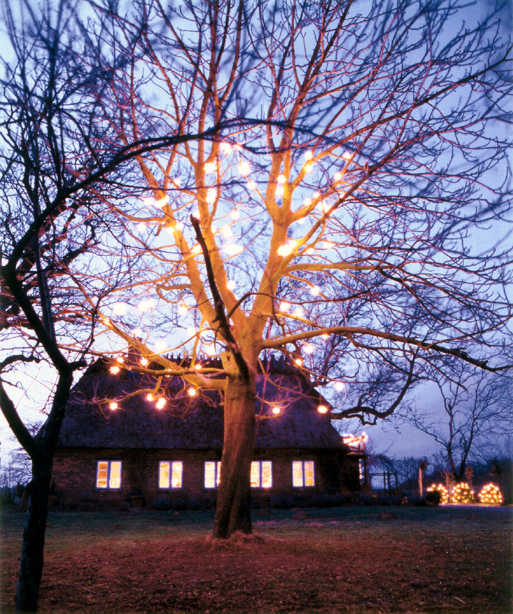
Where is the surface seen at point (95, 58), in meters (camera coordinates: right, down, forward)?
(-1.65, -2.54, 4.87)

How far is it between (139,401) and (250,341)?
1534cm

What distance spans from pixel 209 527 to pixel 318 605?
8.32 m

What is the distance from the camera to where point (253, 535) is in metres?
7.50

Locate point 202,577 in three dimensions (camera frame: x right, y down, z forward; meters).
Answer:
(-0.59, 2.95, 5.19)

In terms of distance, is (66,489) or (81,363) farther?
(66,489)

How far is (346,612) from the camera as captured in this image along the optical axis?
4102 mm

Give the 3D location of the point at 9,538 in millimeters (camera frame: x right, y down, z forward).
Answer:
(-5036, 4728, 9703)

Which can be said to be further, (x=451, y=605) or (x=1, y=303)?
(x=1, y=303)

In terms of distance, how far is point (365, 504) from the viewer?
19625 mm

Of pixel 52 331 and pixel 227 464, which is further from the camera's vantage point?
pixel 227 464

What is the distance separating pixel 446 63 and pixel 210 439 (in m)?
17.6

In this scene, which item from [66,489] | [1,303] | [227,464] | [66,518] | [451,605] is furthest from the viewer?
[66,489]

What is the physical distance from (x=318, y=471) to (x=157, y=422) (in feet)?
25.1

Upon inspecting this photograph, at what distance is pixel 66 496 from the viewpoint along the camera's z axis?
19422 mm

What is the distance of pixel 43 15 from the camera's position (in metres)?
4.13

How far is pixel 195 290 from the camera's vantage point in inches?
337

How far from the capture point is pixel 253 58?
671 centimetres

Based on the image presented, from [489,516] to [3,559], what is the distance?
506 inches

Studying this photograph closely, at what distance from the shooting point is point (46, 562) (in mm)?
6238

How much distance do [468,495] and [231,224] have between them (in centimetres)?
2422

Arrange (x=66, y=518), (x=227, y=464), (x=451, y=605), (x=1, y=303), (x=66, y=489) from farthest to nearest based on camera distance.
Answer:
(x=66, y=489) > (x=66, y=518) > (x=227, y=464) > (x=1, y=303) > (x=451, y=605)

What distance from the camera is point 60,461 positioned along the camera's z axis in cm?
1980
